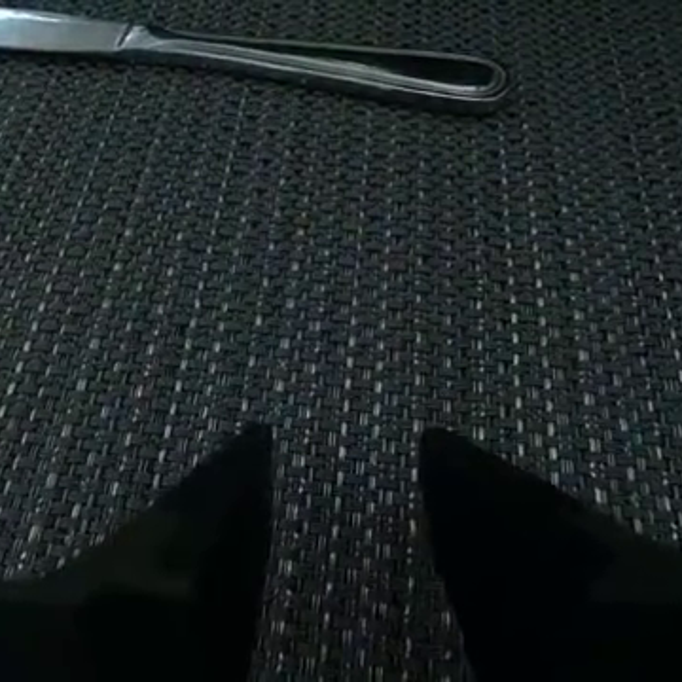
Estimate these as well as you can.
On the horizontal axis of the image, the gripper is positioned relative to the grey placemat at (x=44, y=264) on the right.
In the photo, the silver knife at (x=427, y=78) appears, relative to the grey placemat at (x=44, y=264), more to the right.
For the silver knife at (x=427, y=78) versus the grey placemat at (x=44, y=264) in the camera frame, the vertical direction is up.
